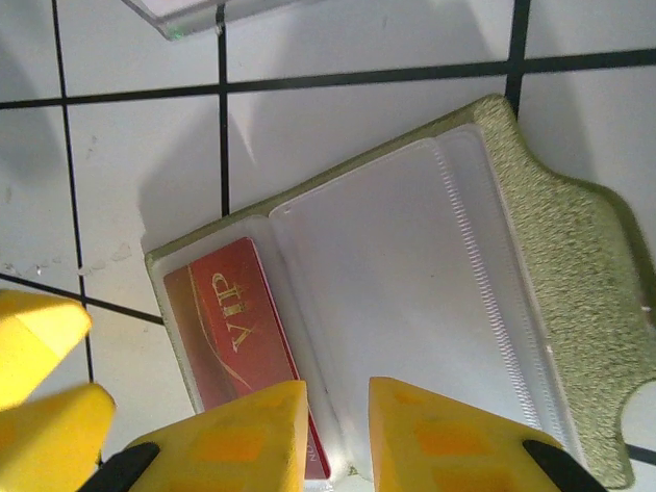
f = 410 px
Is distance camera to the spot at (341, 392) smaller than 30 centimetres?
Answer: yes
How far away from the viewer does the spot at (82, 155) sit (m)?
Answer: 0.197
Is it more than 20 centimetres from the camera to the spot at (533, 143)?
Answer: no
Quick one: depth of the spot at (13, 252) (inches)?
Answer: 9.5
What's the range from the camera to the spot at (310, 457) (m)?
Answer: 0.137
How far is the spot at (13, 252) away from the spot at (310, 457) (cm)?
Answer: 22.1
